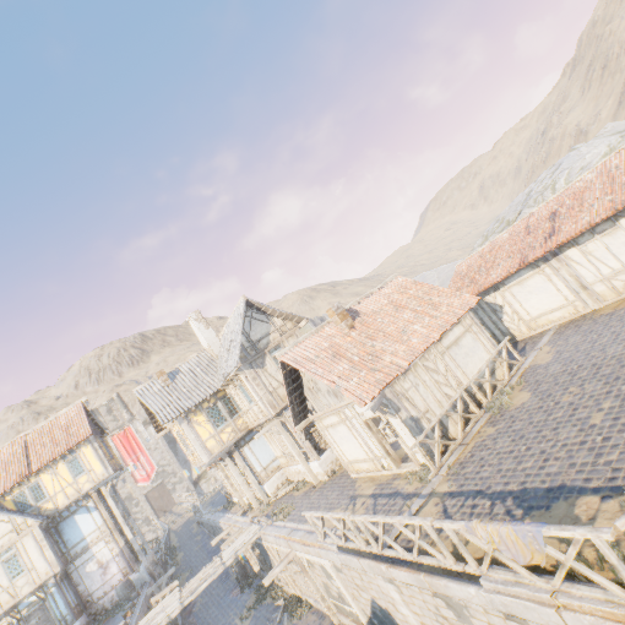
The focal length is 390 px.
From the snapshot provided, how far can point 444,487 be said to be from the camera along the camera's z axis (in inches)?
457

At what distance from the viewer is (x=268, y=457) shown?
24267mm

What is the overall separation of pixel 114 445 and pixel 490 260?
58416mm

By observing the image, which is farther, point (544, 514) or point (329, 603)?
point (329, 603)

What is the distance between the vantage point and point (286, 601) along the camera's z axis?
1920cm

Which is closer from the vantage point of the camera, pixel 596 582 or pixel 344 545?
pixel 596 582

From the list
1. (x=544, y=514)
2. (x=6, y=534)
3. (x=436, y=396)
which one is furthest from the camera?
(x=6, y=534)

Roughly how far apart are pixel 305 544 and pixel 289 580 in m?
6.49

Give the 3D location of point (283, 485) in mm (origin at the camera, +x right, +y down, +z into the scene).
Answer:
(-1736, 10085, 23737)

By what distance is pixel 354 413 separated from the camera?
1497 centimetres

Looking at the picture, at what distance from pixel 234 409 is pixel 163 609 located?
951 centimetres

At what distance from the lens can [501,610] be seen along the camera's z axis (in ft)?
23.8

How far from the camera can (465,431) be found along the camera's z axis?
1344 centimetres

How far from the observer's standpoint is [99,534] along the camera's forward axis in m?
26.4

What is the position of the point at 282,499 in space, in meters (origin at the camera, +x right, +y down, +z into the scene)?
(-1.69, 10.15, 22.21)

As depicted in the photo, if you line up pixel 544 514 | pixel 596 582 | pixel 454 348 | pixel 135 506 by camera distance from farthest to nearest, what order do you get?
pixel 135 506
pixel 454 348
pixel 544 514
pixel 596 582

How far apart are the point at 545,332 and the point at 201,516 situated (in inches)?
1172

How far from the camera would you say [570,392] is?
11.6 m

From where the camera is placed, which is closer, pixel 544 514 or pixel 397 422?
pixel 544 514

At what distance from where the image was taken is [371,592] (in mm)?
11945

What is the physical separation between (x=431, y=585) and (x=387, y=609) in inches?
153

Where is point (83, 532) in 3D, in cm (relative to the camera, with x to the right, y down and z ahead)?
(-1496, 1426, 2623)

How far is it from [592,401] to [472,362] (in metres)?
4.98
